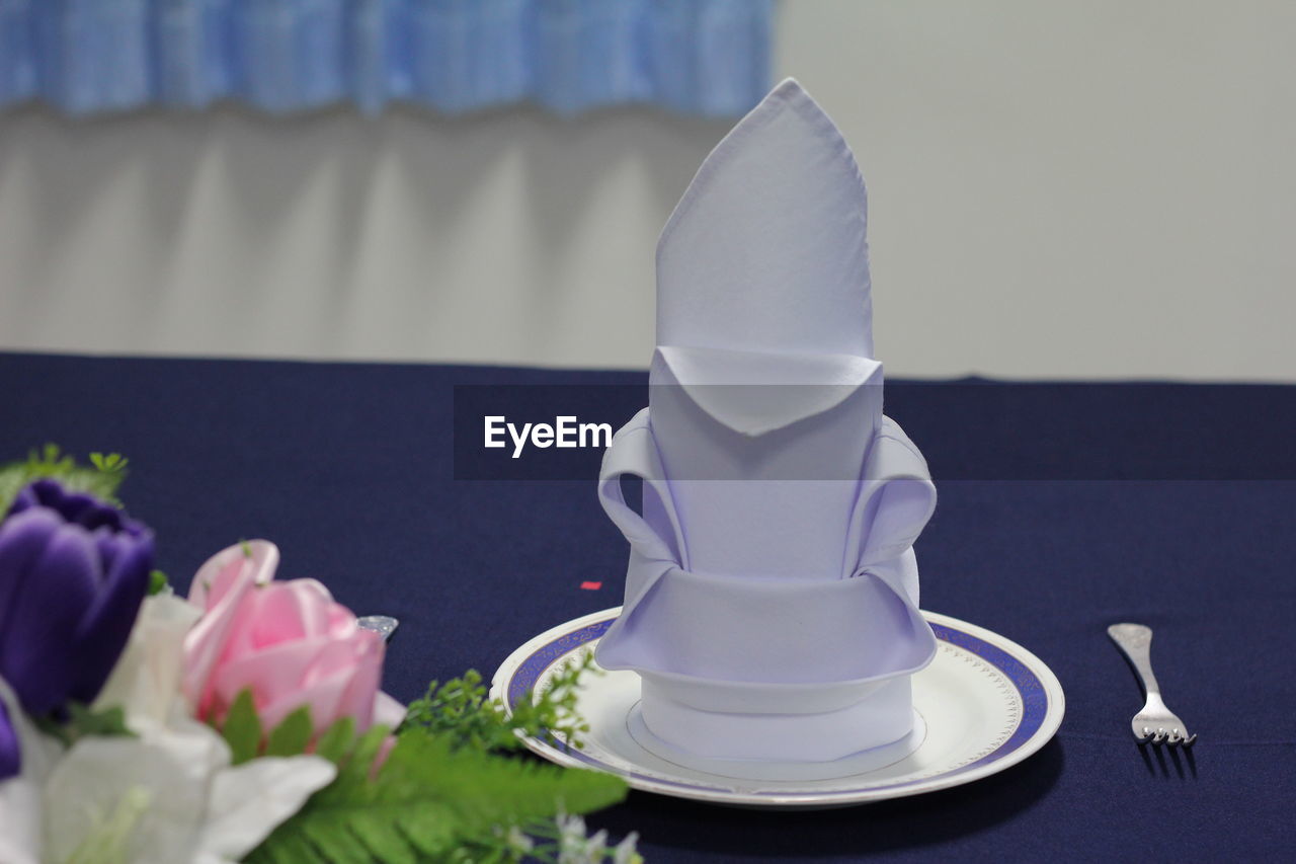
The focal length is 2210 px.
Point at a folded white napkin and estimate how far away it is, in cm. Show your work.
Pixel: (768, 469)
Edge pixels: (768, 95), (774, 759)
Apparent span = sqrt((774 - 768)^2 + (759 - 95)^2) = 664 px
Real span: about 28.3 cm
Distance from the camera = focal length * real span / apparent span = 2210 * 28.3 / 664 = 94.2 cm
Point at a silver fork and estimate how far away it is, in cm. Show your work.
Pixel: (1155, 707)
Edge pixels: (1125, 624), (1171, 747)
Apparent span = sqrt((1171 - 1125)^2 + (747 - 624)^2) = 131 px
Real span: about 5.9 cm
Distance from the camera = focal length * real span / apparent span = 2210 * 5.9 / 131 = 99.5 cm
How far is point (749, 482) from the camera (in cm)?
94.3
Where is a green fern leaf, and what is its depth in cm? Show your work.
Pixel: (426, 803)
Edge pixels: (253, 853), (621, 780)
Apparent span = sqrt((621 - 253)^2 + (853 - 780)^2) = 375 px
Real span: about 12.1 cm
Distance from the camera = focal length * real span / apparent span = 2210 * 12.1 / 375 = 71.3 cm
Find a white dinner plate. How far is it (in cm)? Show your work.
Pixel: (950, 705)
Edge pixels: (491, 693), (1059, 720)
Apparent span = sqrt((1059 - 491)^2 + (720 - 693)^2) = 569 px
Real span: about 25.4 cm
Distance from the camera = focal length * real span / apparent span = 2210 * 25.4 / 569 = 98.7 cm
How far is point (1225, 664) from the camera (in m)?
1.073
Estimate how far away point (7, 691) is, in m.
0.660
